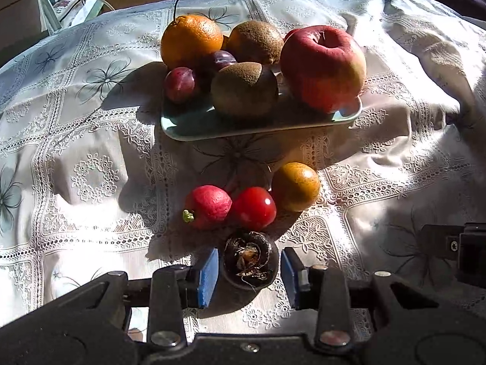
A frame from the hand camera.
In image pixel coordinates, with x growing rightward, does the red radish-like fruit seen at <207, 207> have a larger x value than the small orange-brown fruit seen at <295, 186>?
No
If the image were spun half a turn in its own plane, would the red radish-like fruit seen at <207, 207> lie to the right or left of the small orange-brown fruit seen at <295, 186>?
Right
